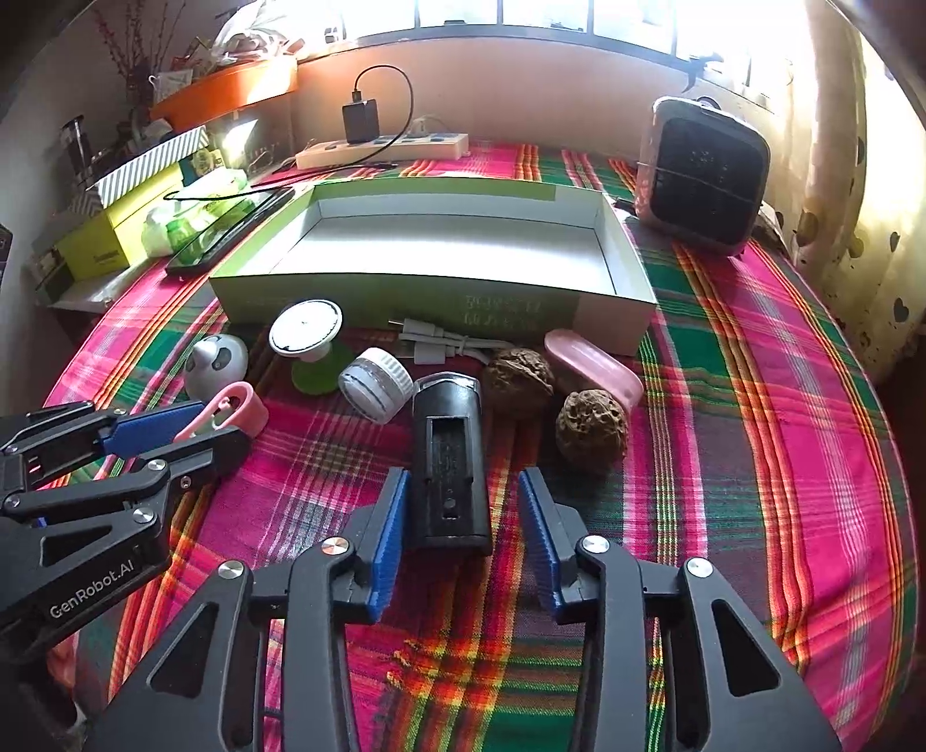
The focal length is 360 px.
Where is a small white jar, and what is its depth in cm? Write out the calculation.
Pixel: (377, 382)
Edges: (353, 361), (400, 409)
Size in the image = √((400 - 353)² + (409 - 361)²) = 67 px
Physical size ≈ 2.6 cm
Depth = focal length × physical size / size in the image = 360 × 2.6 / 67 = 14.0 cm
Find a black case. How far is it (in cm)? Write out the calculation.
Pixel: (449, 463)
Edges: (412, 463), (483, 463)
Size in the image = 483 - 412 = 71 px
Physical size ≈ 2.3 cm
Depth = focal length × physical size / size in the image = 360 × 2.3 / 71 = 11.7 cm
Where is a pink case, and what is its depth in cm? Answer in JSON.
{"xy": [591, 359], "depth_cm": 13.6}
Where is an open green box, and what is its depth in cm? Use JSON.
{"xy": [452, 249], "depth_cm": 23.0}
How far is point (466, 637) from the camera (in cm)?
9.3
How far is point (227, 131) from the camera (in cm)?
35.9
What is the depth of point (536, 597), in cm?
10.1
